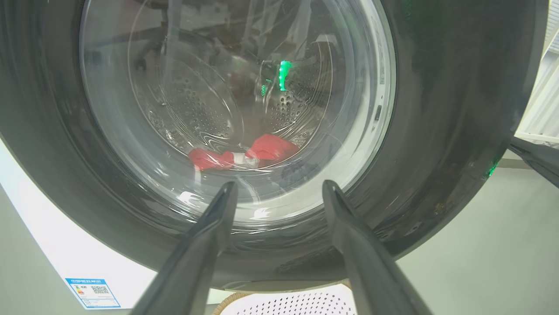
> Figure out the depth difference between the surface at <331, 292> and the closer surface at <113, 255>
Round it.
Roughly 10 centimetres.
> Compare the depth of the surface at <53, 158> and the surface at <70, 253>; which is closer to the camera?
The surface at <53, 158> is closest.
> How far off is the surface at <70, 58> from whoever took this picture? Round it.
I'd estimate 21 centimetres.
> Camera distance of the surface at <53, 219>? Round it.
Estimated at 30 centimetres.
